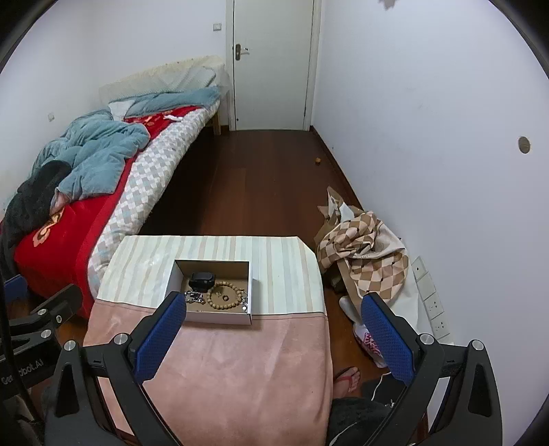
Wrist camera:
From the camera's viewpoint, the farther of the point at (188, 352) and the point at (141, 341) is the point at (188, 352).
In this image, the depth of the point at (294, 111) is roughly 2.0 m.
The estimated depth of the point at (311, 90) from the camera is 1.9 m.
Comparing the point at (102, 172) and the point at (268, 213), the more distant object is the point at (268, 213).
